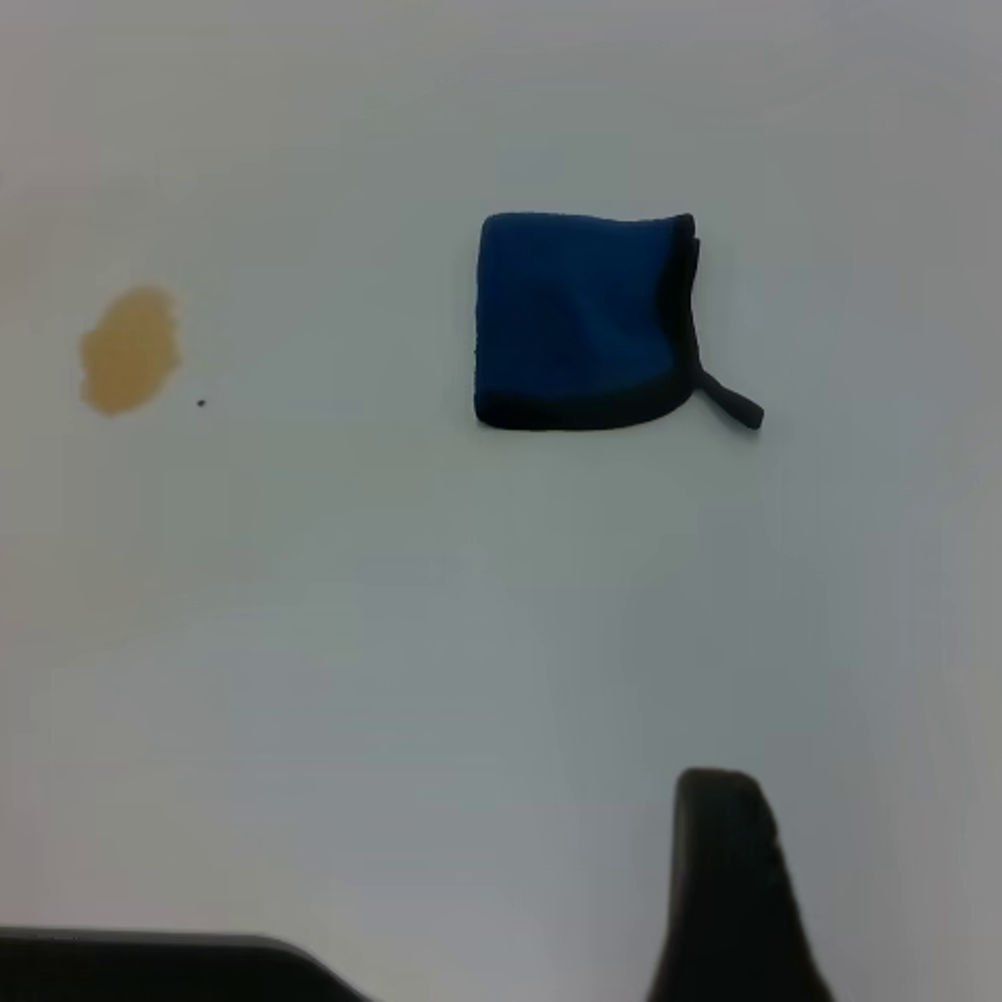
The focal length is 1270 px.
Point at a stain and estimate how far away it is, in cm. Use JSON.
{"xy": [128, 353], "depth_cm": 61.6}
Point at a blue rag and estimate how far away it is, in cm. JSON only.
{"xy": [587, 332], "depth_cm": 59.5}
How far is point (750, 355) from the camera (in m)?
0.597
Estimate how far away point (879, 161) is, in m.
0.662
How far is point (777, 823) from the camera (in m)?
0.479
